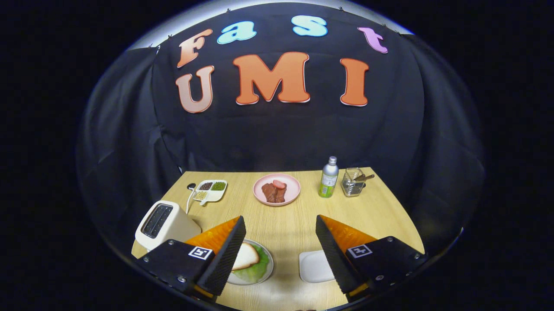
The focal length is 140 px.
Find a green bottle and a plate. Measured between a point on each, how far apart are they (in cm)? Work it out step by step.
Green bottle: at (330, 175), depth: about 48.8 cm
Plate: at (293, 185), depth: about 63.5 cm
Offset across the image: about 13.7 cm
Depth offset = 63.5 - 48.8 = 14.7 cm
Total distance = sqrt(offset across the image^2 + depth offset^2) = sqrt(13.7^2 + 14.7^2) = 20.1 cm
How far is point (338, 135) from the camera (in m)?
0.708
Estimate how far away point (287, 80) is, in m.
0.563
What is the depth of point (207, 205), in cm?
52.3
